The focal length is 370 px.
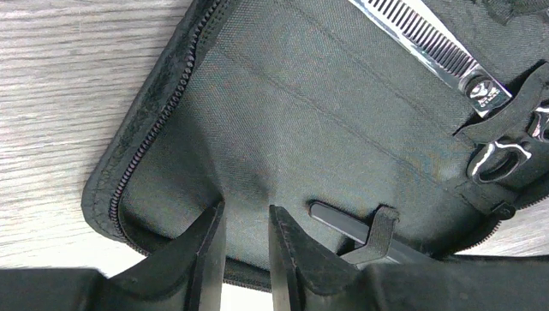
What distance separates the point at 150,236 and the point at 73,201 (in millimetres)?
32

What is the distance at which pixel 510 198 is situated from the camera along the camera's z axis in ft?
0.69

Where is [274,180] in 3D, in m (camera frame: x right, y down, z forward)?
(0.000, 0.010, 0.149)

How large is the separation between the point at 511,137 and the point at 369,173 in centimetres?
6.9

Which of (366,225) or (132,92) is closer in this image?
(132,92)

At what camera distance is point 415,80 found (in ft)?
0.46

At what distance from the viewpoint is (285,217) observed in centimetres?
12.3

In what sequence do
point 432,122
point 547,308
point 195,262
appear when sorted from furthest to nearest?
point 432,122 > point 195,262 > point 547,308

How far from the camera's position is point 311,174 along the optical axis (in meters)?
0.15

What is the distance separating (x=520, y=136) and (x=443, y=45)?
0.259ft

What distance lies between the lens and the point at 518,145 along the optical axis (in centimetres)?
17.7

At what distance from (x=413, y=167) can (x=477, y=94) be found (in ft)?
0.13

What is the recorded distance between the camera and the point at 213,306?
0.325 ft

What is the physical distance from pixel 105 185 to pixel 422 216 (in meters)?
0.16

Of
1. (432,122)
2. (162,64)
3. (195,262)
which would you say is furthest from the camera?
(432,122)

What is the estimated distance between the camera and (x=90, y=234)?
139 millimetres

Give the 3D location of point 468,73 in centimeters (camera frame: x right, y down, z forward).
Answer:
(7.1, -3.0, 14.0)

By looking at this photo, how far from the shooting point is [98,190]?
0.400ft

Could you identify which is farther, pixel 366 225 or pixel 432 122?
pixel 366 225

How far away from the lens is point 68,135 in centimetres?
11.2

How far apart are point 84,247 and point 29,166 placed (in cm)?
4.3

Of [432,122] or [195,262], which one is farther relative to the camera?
[432,122]

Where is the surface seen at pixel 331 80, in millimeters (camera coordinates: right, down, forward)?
(19, -26, 128)
